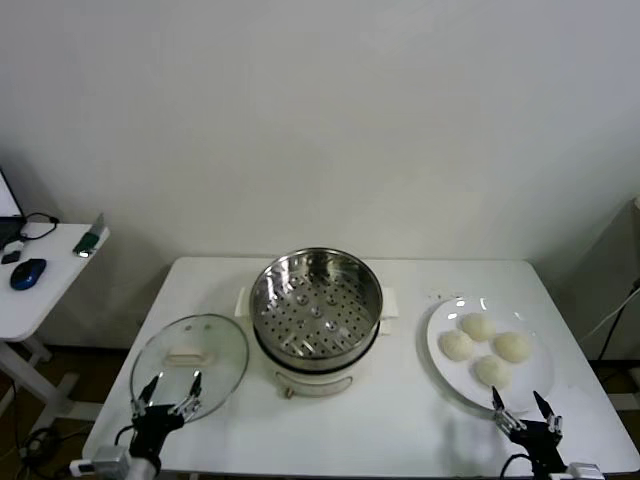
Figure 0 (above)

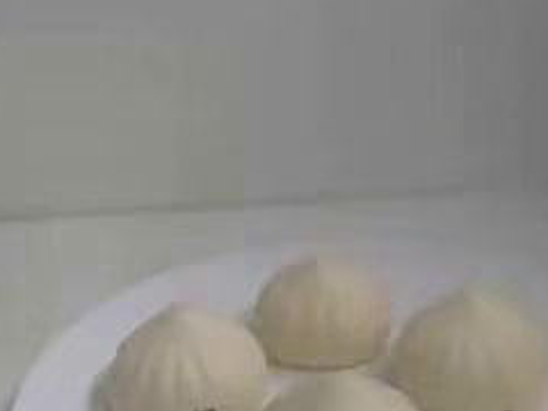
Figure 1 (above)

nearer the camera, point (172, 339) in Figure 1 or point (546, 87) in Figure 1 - Point (172, 339) in Figure 1.
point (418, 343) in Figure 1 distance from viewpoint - 36 centimetres.
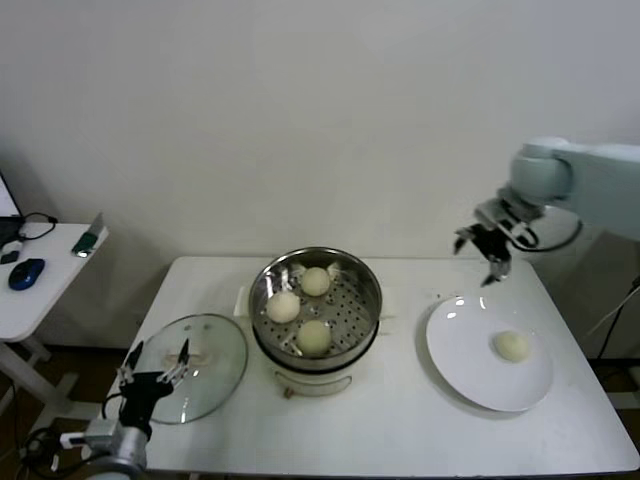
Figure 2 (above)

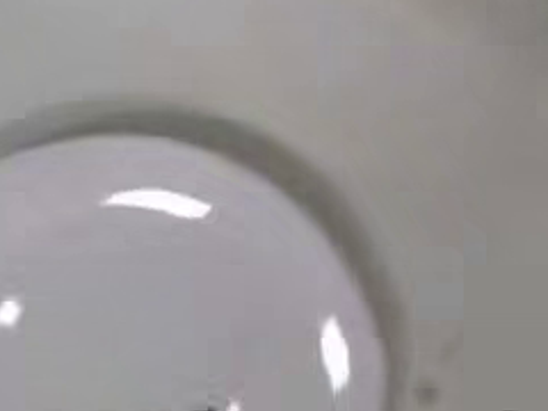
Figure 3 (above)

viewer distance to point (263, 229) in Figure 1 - 63 centimetres.
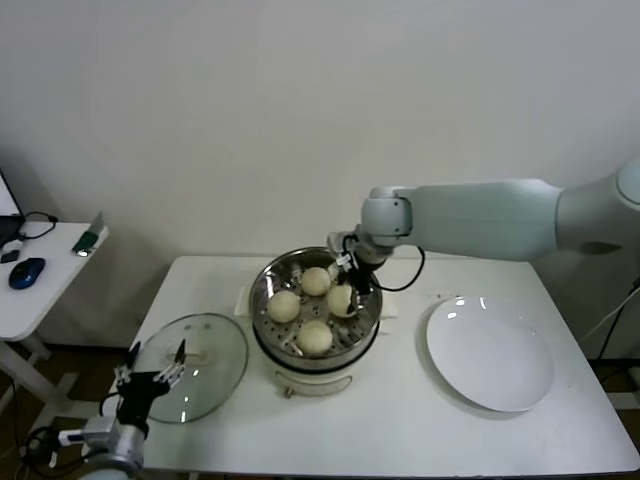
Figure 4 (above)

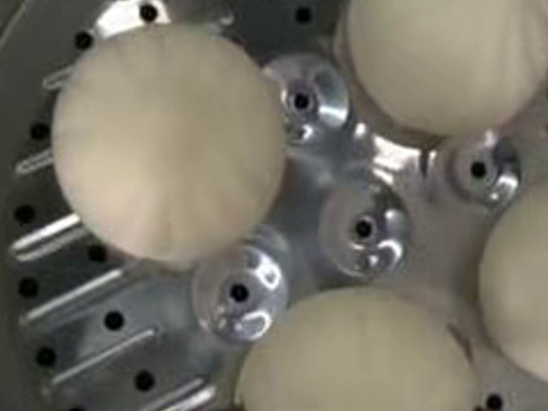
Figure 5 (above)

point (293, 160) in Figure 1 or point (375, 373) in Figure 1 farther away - Point (293, 160) in Figure 1.
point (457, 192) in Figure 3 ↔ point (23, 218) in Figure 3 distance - 27 centimetres.
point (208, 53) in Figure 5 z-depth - 22 centimetres.
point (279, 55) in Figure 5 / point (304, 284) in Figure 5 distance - 8 centimetres.
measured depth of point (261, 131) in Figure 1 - 66 centimetres.
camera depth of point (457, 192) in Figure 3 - 49 centimetres.
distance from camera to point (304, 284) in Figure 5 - 27 centimetres.
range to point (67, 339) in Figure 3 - 46 centimetres.
